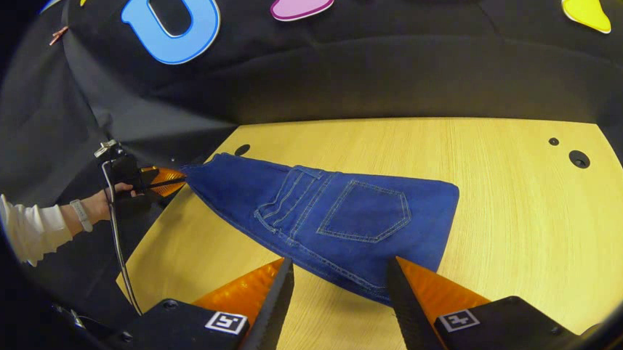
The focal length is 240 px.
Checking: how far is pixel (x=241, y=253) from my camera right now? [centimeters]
Estimated at 42.2 cm.
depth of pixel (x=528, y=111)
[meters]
It's about 0.327 m away.
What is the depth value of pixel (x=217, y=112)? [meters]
Depth: 0.715 m.
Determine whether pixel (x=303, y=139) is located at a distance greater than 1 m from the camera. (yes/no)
No
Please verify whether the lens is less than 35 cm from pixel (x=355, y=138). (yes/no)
No
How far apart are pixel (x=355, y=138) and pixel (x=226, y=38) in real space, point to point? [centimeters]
40.8 cm or so.
